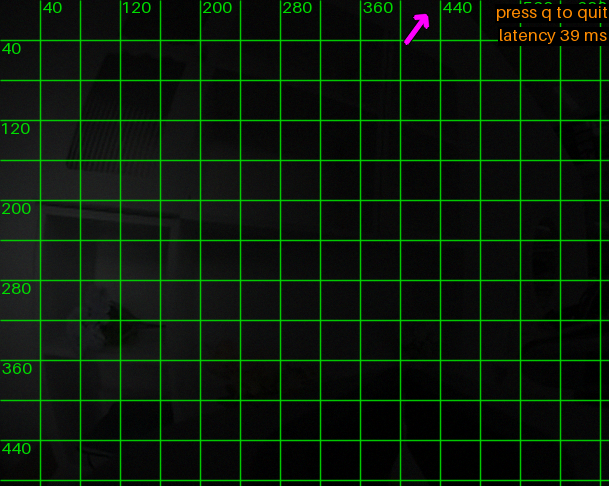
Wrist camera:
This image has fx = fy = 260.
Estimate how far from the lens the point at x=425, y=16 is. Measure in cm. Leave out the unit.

101.8

